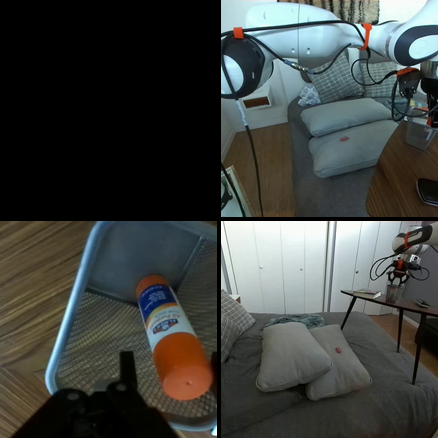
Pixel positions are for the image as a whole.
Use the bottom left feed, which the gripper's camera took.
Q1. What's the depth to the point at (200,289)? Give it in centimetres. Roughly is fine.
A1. 24

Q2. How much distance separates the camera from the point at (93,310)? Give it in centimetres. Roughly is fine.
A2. 25

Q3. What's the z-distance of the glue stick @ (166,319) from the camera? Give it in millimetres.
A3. 182

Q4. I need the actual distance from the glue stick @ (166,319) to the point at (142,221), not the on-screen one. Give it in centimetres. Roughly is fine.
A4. 7

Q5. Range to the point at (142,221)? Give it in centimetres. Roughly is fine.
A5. 21

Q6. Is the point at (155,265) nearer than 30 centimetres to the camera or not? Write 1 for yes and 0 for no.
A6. 1

